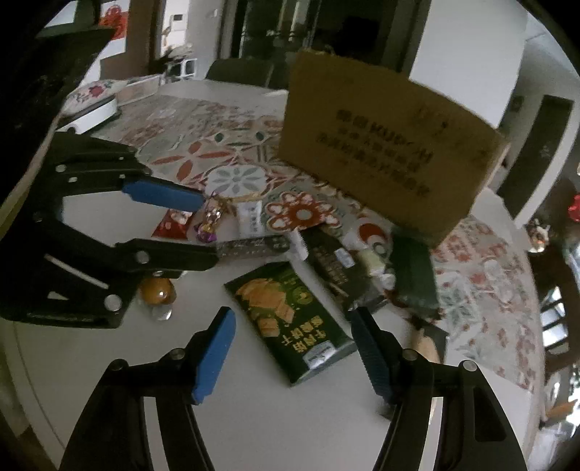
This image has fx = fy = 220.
**Question:** Judge whether pixel 276,400 lies more than 30 centimeters away from the camera. True or false?
**Answer:** False.

**Question:** How far is pixel 193,77 from me, looking through this camera?
**Answer:** About 148.3 centimeters.

**Question:** Straight-line distance, pixel 232,180 to the green cracker packet at 290,315?
**Answer:** About 17.1 centimeters.

**Question:** Tell me the distance between pixel 193,77 and pixel 201,340.
**Answer:** About 235.4 centimeters.

**Question:** Report the point-to-point distance between pixel 356,280 and pixel 480,219.
**Answer:** About 33.8 centimeters.

**Question:** Between pixel 480,219 and the green cracker packet at 290,315, what's closest to the camera?
**Answer:** The green cracker packet at 290,315.

**Question:** Quick one: pixel 243,300 or pixel 201,340, which is farther out from the camera?
**Answer:** Pixel 243,300.

